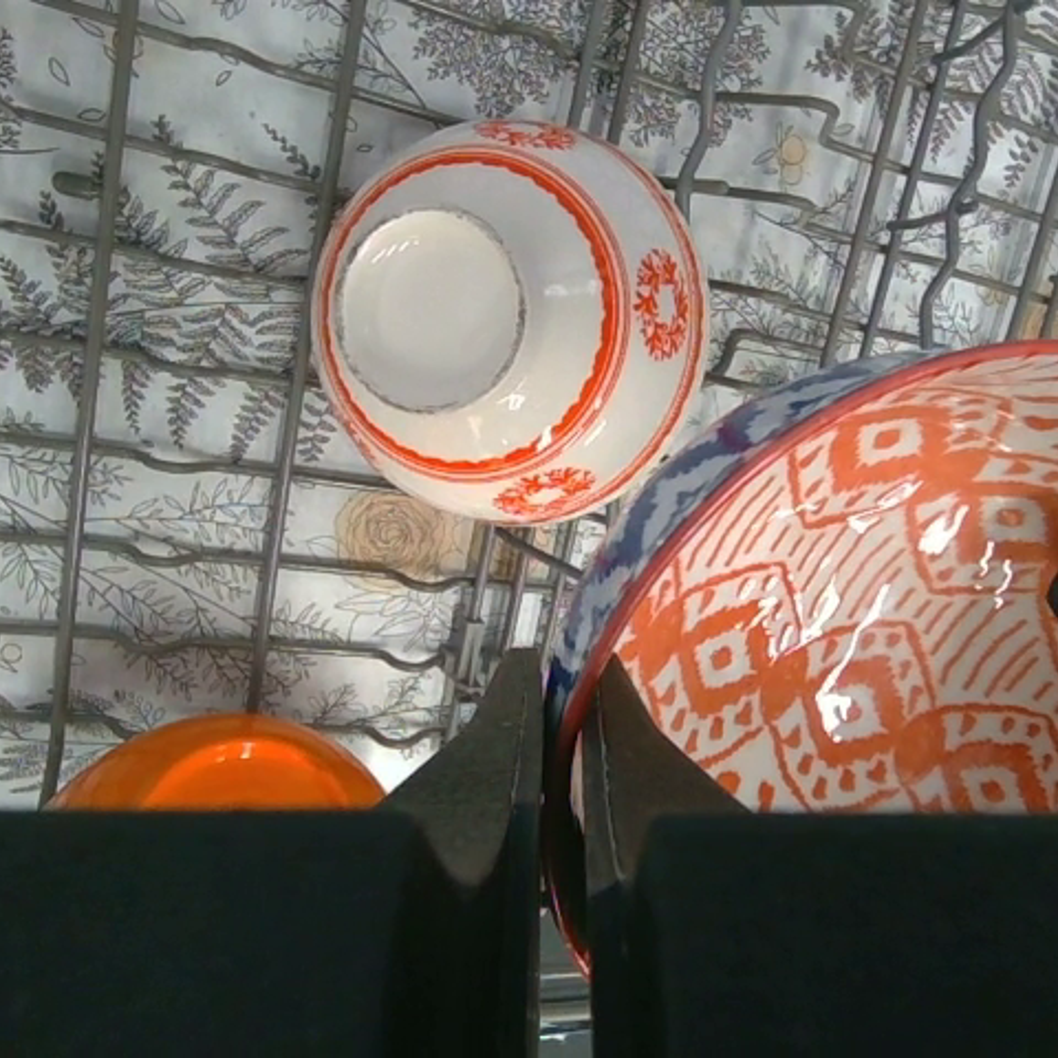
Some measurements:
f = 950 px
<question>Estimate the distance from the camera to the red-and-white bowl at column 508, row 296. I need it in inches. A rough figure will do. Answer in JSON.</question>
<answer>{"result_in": 8}</answer>
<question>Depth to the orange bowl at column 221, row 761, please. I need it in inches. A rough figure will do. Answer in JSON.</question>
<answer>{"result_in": 10}</answer>
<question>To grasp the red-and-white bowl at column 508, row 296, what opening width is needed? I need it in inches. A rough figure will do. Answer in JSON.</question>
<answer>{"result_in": 4}</answer>
